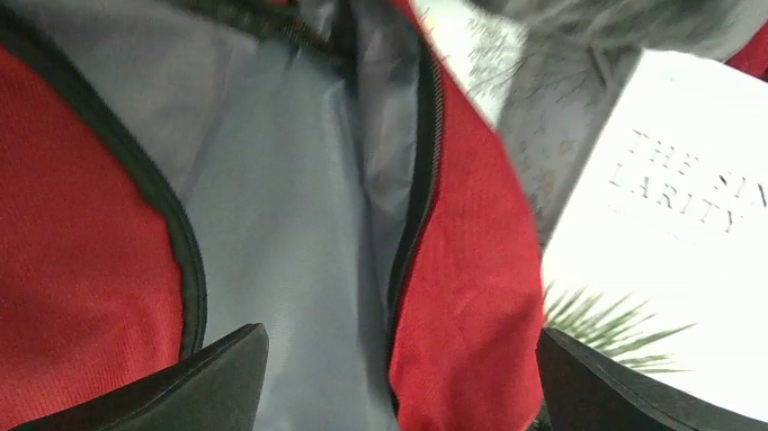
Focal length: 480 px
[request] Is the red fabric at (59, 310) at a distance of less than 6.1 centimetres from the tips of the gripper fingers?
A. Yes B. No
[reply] B
